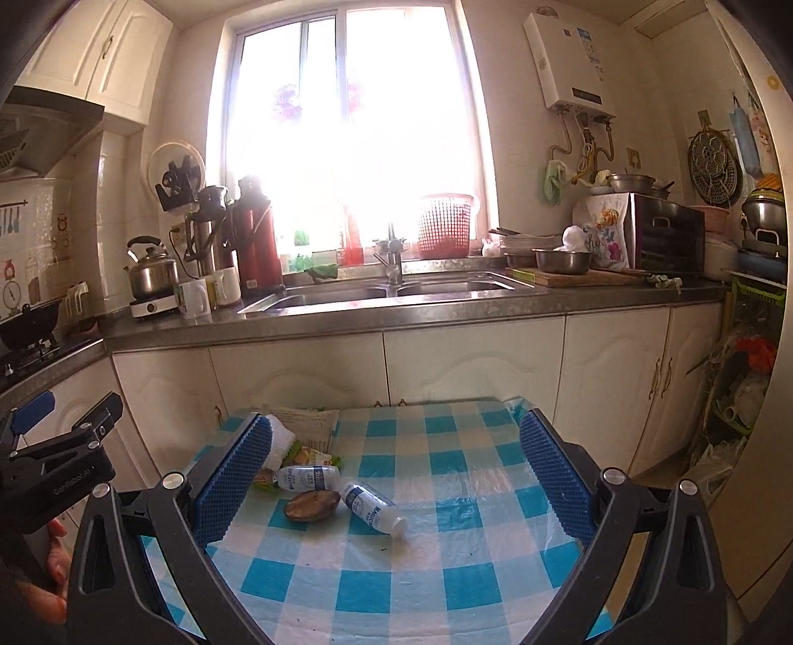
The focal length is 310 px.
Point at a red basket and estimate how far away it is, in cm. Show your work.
Pixel: (444, 225)
Opposite edges: (419, 225), (470, 228)
Apparent size = √((470 − 419)² + (228 − 225)²) = 51 px
True size ≈ 17.7 cm
Distance from the camera = focal length × true size ÷ apparent size = 310 × 17.7 ÷ 51 = 107.6 cm
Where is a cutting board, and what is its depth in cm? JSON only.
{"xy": [593, 278], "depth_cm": 67.1}
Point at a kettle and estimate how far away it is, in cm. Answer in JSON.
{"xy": [152, 274], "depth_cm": 76.8}
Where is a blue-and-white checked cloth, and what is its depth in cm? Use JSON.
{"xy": [485, 554], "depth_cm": 26.4}
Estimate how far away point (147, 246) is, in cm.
78.4
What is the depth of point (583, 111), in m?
0.84
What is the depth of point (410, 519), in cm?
33.4
